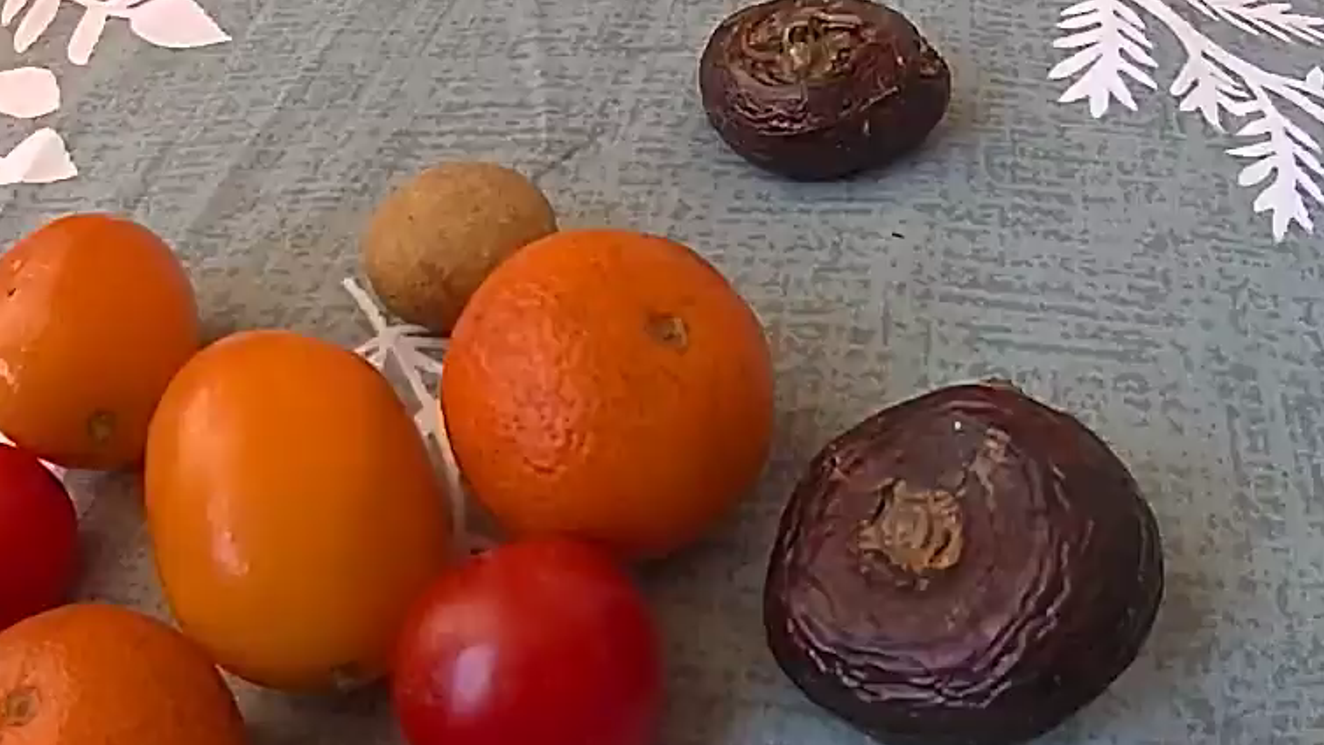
<question>Judging by the image, how wide do you think the large dark purple fruit at x=961, y=568 is? Round it. Say it as you would aloud.</question>
<answer>Four centimetres</answer>
<question>Give me the range from the camera to the large dark purple fruit at x=961, y=568. Round it. Say it as you would aloud.</question>
<answer>Eleven centimetres</answer>
